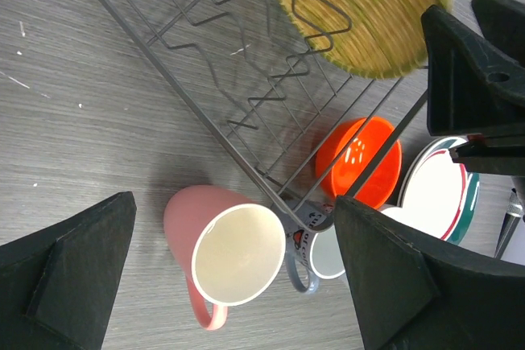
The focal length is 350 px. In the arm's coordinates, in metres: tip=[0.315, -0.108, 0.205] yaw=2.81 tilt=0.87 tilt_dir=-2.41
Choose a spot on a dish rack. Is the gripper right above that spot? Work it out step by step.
Dish rack: at (270, 80)
Where the gripper would land: (128, 153)
Offset right in the picture ≈ 0.150 m
Offset up in the picture ≈ 0.069 m
Picture right, in the arm's axes = (cos(yaw), sin(yaw)) = (cos(2.81), sin(2.81)) = (-0.946, 0.326)
Picture up, in the arm's axes = (-sin(yaw), cos(yaw)) = (-0.326, -0.946)
Move = offset right × picture right + offset up × picture up = 0.150 × (-0.946, 0.326) + 0.069 × (-0.326, -0.946) = (-0.164, -0.016) m
Goal = tip + move = (0.315, -0.108) + (-0.164, -0.016) = (0.151, -0.124) m
Distance to move = √((-0.164)² + (-0.016)²) = 0.165 m
Lined up (within 0.02 m)? 0.165 ≥ 0.02, so no
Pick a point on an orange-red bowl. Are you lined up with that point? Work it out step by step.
Orange-red bowl: at (375, 192)
Where the gripper would land: (128, 153)
Offset right in the picture ≈ 0.273 m
Offset up in the picture ≈ -0.058 m
Picture right, in the arm's axes = (cos(yaw), sin(yaw)) = (cos(2.81), sin(2.81)) = (-0.946, 0.326)
Picture up, in the arm's axes = (-sin(yaw), cos(yaw)) = (-0.326, -0.946)
Move = offset right × picture right + offset up × picture up = 0.273 × (-0.946, 0.326) + (-0.058) × (-0.326, -0.946) = (-0.239, 0.144) m
Goal = tip + move = (0.315, -0.108) + (-0.239, 0.144) = (0.076, 0.036) m
Distance to move = √((-0.239)² + 0.144²) = 0.279 m
Lined up (within 0.02 m)? 0.279 ≥ 0.02, so no
